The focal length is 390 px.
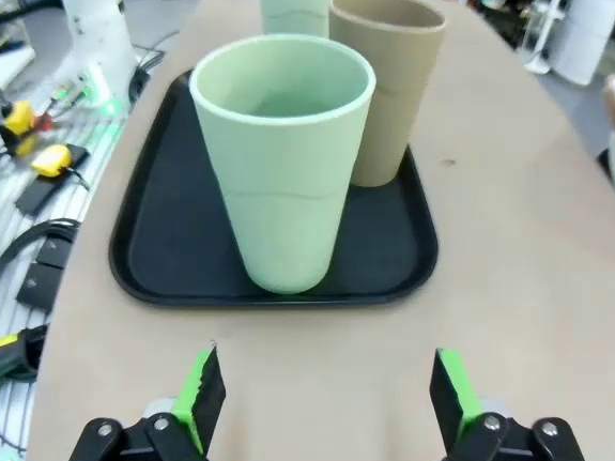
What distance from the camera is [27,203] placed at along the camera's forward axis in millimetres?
506

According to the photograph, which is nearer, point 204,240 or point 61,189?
point 204,240

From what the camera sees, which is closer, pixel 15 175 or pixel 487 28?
pixel 15 175

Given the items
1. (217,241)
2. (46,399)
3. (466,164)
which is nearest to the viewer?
(46,399)

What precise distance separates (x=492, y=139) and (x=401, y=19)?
8.07 inches

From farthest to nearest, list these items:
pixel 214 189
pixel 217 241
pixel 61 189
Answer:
pixel 61 189 > pixel 214 189 > pixel 217 241

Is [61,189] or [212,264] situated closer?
[212,264]

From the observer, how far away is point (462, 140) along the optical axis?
0.40 m

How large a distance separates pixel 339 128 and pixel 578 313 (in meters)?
0.27

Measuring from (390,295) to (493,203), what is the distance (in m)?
0.16

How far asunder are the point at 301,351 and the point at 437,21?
0.846ft

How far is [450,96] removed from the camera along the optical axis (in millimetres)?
460

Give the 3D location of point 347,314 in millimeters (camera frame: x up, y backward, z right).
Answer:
(-60, -272, 28)

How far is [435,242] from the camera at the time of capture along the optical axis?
0.962ft

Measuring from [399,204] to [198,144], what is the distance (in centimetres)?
20.8

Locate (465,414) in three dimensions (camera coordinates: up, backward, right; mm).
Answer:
(-50, -92, 43)

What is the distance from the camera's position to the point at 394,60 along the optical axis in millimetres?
234

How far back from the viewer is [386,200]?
33.8 cm

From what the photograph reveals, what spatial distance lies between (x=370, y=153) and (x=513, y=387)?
21.4 centimetres

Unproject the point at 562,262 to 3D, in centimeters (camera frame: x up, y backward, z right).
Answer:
(-2.7, -30.5, 23.6)

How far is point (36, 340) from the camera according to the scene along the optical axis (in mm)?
350

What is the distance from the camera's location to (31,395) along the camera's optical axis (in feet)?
1.13

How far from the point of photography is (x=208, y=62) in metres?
0.18
